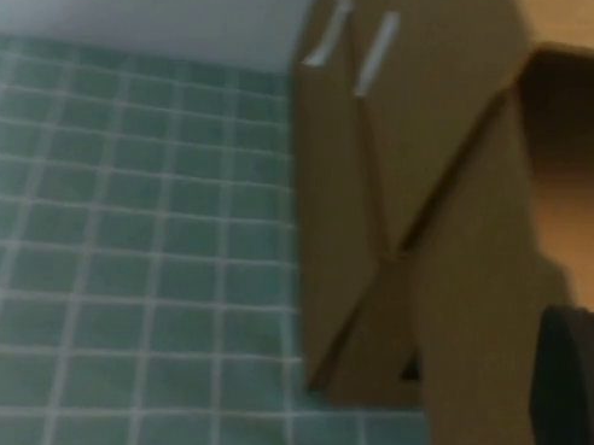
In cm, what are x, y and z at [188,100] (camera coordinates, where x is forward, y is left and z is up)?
(64.7, 9.5, 10.8)

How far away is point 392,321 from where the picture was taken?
1.302ft

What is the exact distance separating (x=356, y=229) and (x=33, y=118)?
0.316 meters

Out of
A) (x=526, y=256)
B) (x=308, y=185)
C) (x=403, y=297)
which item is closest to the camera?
(x=526, y=256)

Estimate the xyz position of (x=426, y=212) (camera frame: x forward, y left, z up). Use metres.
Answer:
(0.330, -0.059, 0.004)

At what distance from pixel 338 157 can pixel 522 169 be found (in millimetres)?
212

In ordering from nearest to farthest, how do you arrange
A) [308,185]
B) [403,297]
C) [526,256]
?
[526,256], [403,297], [308,185]

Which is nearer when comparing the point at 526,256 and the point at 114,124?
the point at 526,256

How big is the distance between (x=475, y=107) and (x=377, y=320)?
0.148m

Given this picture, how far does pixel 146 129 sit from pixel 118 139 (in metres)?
0.026

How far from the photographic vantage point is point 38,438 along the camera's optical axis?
1.397ft

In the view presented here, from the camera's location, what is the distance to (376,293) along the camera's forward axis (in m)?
0.376

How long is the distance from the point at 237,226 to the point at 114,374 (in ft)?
0.499

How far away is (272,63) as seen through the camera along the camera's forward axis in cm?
67.8

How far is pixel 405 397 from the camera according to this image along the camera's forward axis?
1.542 ft

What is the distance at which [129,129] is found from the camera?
0.606 meters

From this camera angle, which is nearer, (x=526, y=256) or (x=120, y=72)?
(x=526, y=256)

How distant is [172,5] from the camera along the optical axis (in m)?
0.623

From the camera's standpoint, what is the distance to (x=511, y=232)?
0.858 feet

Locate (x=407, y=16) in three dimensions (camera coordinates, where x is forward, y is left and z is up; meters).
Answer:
(0.375, -0.057, 0.107)

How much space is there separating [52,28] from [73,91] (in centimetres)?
6.1

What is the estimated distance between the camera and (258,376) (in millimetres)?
481

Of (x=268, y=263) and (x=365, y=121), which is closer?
(x=365, y=121)
